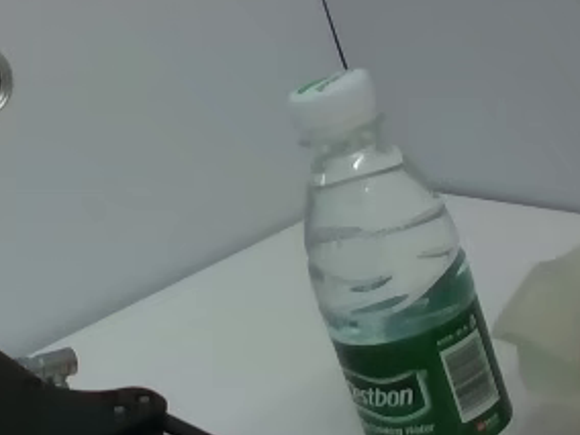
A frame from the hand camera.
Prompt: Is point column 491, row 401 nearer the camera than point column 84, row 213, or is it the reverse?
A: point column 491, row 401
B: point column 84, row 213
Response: A

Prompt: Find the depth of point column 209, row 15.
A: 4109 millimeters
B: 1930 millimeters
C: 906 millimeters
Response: C

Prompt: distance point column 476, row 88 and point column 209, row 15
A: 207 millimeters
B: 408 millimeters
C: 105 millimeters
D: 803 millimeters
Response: A

